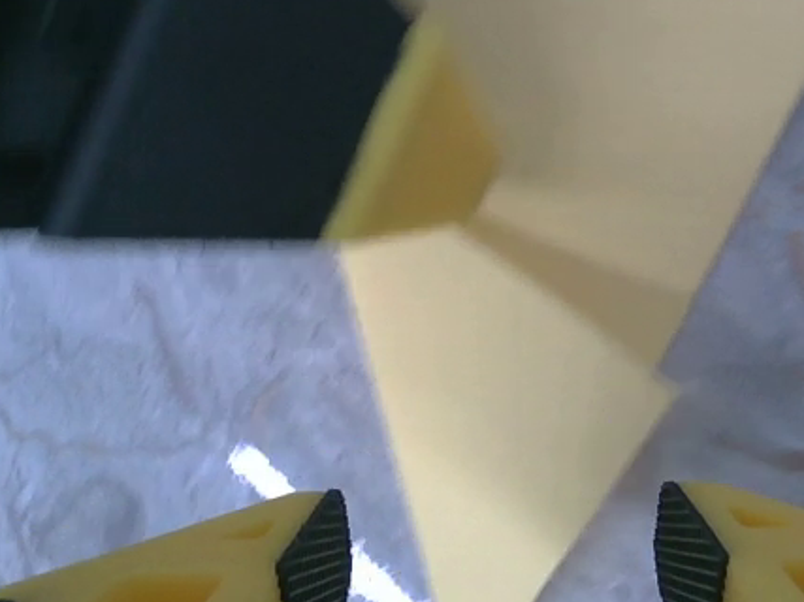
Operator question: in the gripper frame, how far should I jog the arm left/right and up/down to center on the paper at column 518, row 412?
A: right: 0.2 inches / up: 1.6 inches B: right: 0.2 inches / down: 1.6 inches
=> B
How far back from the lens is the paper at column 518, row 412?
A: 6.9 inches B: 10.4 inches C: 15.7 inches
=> A
